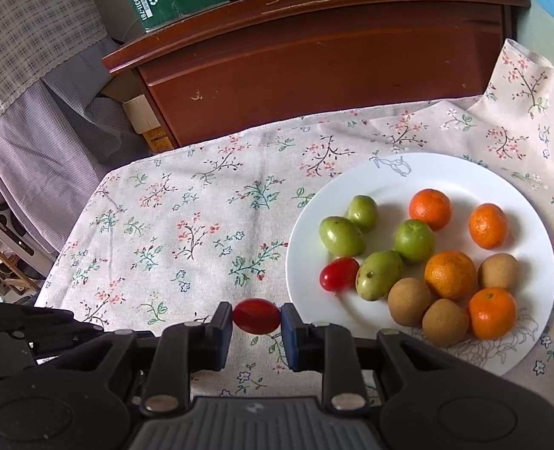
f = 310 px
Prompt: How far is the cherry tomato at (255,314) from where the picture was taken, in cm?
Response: about 13.3 cm

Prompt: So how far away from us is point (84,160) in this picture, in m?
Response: about 0.510 m

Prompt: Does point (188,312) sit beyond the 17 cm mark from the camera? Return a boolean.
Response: true

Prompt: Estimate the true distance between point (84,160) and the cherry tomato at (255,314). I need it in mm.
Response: about 540 mm

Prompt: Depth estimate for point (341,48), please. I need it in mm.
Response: about 294 mm

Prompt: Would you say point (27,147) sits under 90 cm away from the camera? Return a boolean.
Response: true

